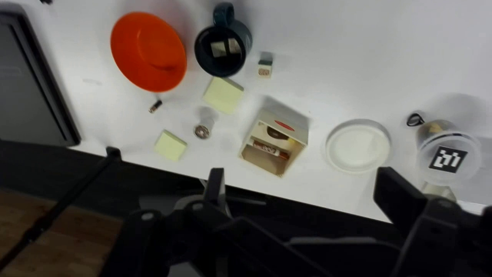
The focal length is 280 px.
Real dimensions only: which is smaller, the dark teal mug or the orange bowl at [147, 48]?
1. the dark teal mug
2. the orange bowl
=> 1.
From the camera's view, compared with the orange bowl at [147, 48], is the dark teal mug right or left?
1. right
2. left
=> 1.
